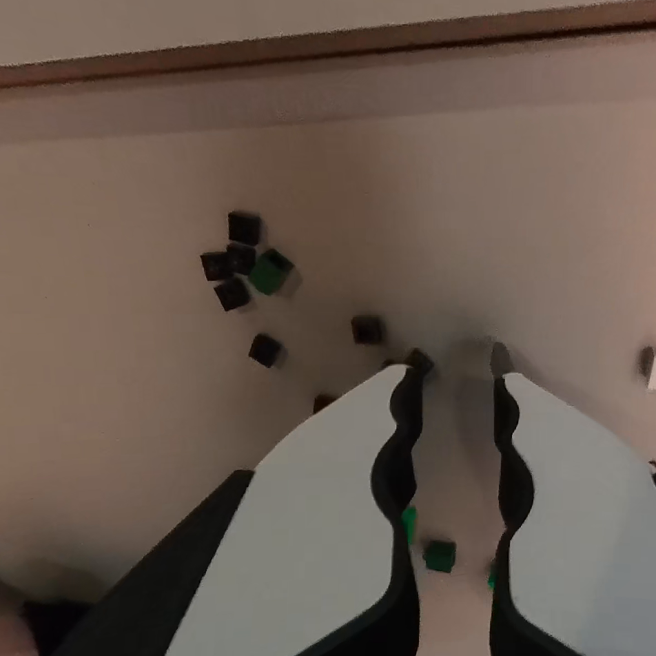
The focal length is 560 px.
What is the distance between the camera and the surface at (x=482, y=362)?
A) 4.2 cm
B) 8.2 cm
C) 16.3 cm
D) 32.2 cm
C
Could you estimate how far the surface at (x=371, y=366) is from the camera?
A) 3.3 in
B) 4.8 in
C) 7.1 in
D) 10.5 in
C
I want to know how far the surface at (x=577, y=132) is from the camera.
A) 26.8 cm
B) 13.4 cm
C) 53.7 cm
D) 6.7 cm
B
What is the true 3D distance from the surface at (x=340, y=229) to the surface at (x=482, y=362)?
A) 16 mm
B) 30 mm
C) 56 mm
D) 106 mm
C
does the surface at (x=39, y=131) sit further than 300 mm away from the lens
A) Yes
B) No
B
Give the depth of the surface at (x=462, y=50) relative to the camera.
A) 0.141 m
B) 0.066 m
A
